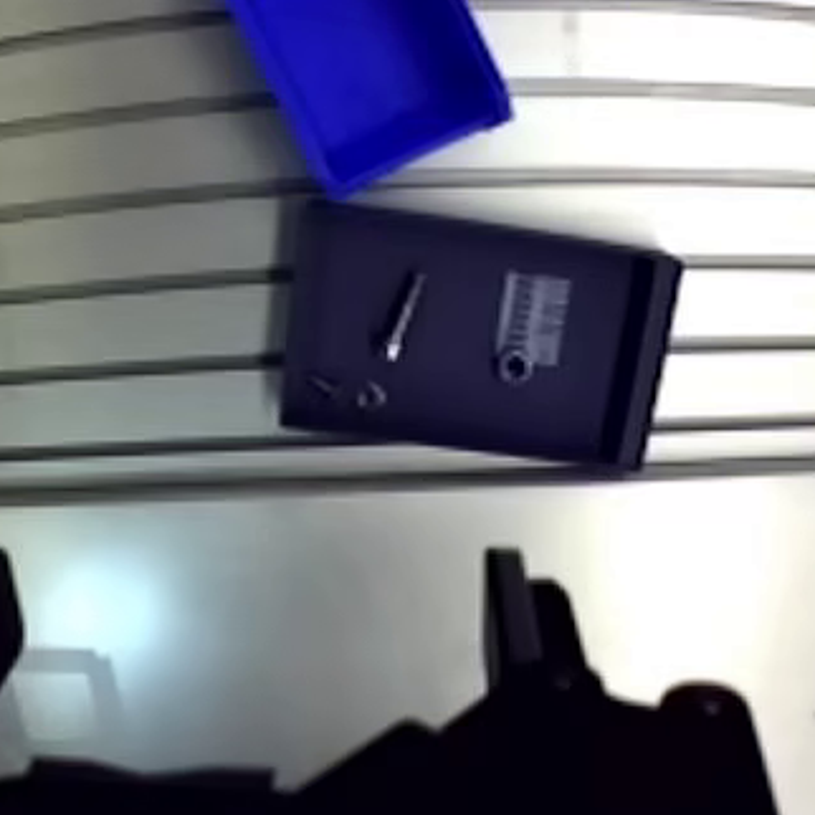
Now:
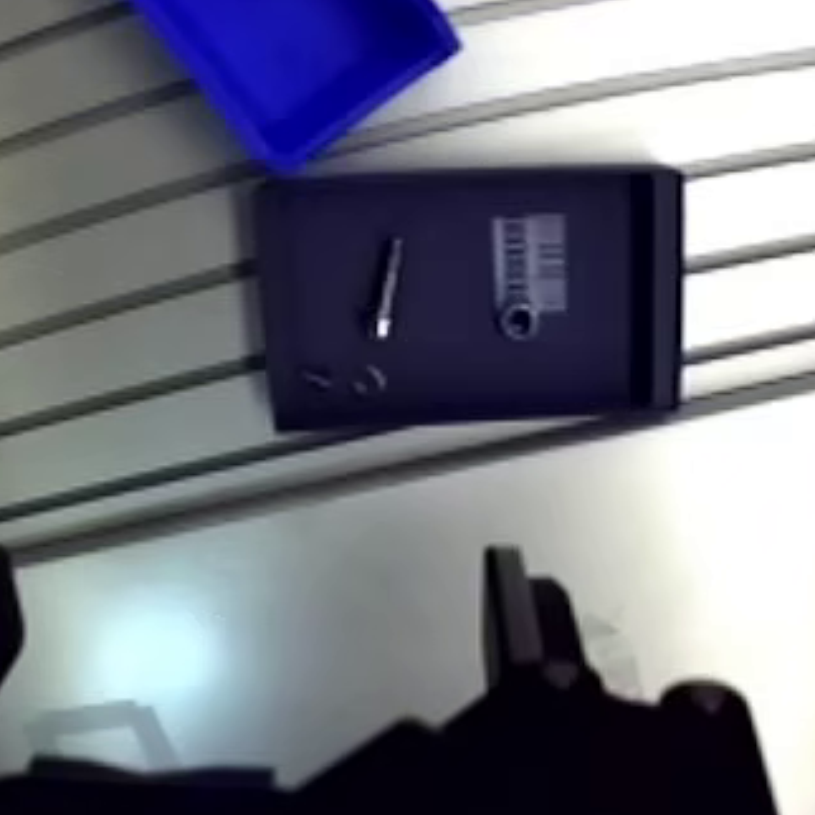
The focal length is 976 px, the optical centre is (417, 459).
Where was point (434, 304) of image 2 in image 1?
[441, 338]
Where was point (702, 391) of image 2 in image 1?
[663, 458]
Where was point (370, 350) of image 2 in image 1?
[378, 368]
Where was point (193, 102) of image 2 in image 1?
[264, 115]
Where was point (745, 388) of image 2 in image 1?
[701, 462]
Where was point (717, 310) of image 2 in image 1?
[689, 388]
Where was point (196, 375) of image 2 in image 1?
[214, 361]
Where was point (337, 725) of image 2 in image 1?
[278, 705]
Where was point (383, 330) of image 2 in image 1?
[393, 352]
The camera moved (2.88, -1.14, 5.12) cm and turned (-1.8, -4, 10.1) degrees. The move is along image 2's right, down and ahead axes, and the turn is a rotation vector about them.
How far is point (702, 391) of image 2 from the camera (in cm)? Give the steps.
In image 1: (663, 458)
Lens distortion: too large to triangulate
Depth by eye ≈ 51.9 cm
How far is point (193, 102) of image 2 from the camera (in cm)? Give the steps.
In image 1: (264, 115)
Lens distortion: too large to triangulate
Depth by eye ≈ 45.6 cm
